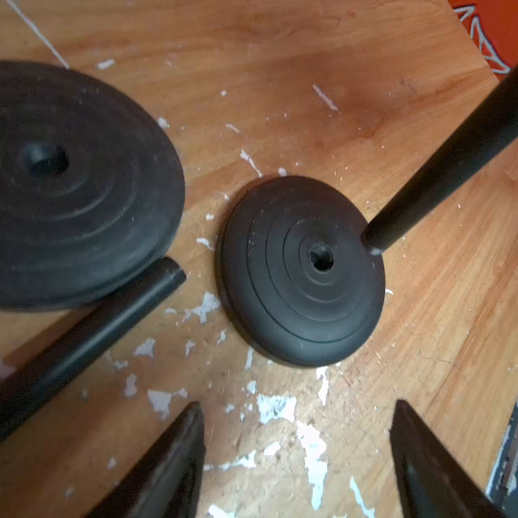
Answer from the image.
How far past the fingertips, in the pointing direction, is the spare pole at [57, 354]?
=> 2.0 cm
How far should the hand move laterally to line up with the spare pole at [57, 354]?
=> left: 9.2 cm
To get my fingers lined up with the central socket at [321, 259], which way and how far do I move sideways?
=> right: 1.6 cm
